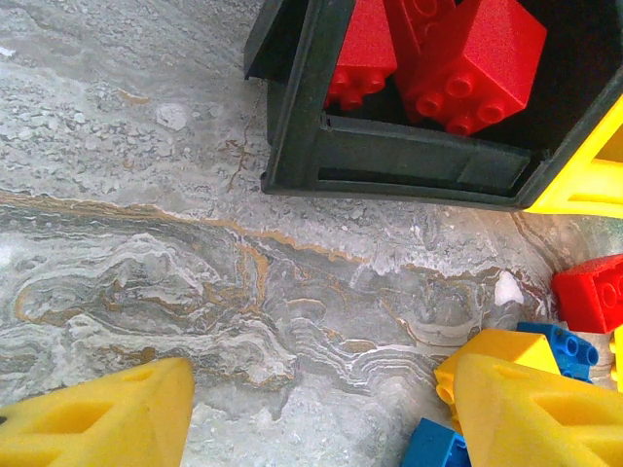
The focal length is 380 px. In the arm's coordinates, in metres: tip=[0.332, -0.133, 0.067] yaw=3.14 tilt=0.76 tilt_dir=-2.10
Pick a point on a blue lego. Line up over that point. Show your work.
Blue lego: at (435, 447)
Where the gripper would land: (259, 354)
Error right in the picture: about 0.067 m
Error up in the picture: about -0.037 m
Picture right, in the arm's axes = (cos(yaw), sin(yaw)) = (cos(3.14), sin(3.14)) = (-1.000, 0.002)
Picture up, in the arm's axes = (-sin(yaw), cos(yaw)) = (-0.002, -1.000)
Move = error right * picture right + error up * picture up = 0.067 * (-1.000, 0.002) + (-0.037) * (-0.002, -1.000) = (-0.067, 0.037) m
Target = tip + move = (0.332, -0.133) + (-0.067, 0.037) = (0.265, -0.096) m
Distance to move = sqrt((-0.067)^2 + 0.037^2) = 0.077 m
Already lined up (within 0.02 m)? 0.077 >= 0.02, so no
